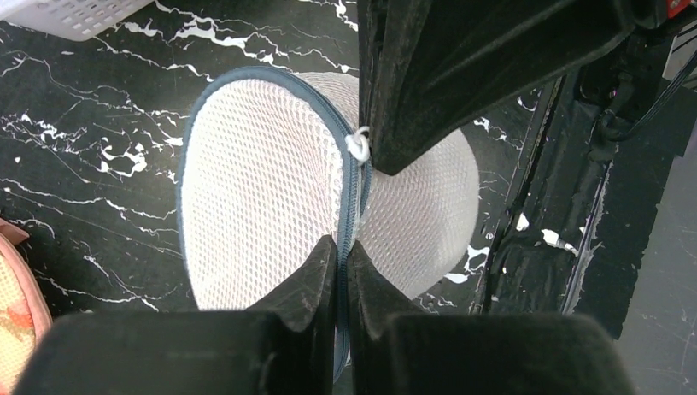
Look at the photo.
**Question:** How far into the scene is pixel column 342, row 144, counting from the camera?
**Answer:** 5.1 in

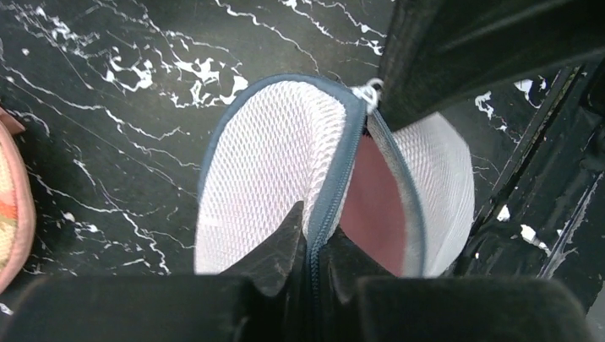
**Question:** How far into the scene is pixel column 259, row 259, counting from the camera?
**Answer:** 3.5 in

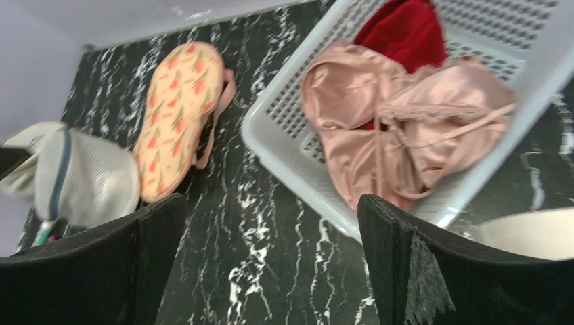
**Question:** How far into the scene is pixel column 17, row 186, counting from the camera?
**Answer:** 21.9 in

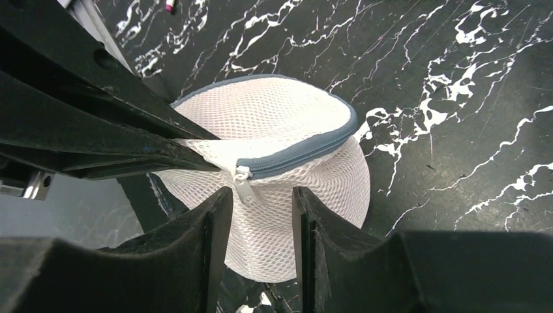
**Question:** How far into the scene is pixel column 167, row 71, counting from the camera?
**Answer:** 17.3 in

